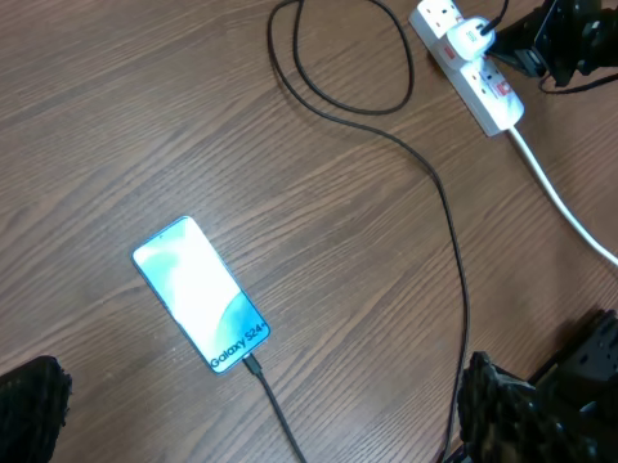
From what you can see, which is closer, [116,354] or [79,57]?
[116,354]

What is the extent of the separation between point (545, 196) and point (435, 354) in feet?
0.944

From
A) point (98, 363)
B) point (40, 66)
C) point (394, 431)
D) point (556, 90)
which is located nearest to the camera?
point (98, 363)

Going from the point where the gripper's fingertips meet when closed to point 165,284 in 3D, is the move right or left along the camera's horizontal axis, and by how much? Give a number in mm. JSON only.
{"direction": "left", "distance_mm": 140}

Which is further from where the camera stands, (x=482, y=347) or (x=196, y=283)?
(x=482, y=347)

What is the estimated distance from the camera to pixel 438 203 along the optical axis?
0.561 meters

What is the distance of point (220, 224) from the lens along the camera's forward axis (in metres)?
0.460

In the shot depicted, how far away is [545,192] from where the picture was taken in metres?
0.625

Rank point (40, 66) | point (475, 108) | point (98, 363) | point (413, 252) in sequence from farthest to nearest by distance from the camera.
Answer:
point (475, 108)
point (413, 252)
point (40, 66)
point (98, 363)

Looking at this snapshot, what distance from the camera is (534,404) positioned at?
3.02 inches

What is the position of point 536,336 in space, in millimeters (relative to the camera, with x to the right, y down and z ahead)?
(298, 139, 579)

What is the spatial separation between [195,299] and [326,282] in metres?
0.152

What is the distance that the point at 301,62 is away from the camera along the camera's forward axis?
1.735 ft

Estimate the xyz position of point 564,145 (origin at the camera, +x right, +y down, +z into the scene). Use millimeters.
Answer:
(377, -127, 655)

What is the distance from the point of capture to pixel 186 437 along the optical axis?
0.412 metres

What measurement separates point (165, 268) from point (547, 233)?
519 mm

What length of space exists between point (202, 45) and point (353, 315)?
366mm

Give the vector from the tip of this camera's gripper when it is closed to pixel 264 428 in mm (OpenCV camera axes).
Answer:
(-38, 176, 345)

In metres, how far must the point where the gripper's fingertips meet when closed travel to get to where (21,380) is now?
0.049

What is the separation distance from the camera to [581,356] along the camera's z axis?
0.564 meters

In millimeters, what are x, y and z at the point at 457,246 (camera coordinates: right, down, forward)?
(190, 19, 559)

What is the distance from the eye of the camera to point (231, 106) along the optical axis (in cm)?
48.7

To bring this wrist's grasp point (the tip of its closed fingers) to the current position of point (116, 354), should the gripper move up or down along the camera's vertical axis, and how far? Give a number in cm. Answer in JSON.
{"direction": "down", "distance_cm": 9.0}

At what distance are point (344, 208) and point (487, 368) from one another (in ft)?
1.399

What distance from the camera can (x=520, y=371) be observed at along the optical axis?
0.561 meters

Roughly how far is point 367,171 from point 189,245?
239 millimetres

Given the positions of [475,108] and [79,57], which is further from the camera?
[475,108]
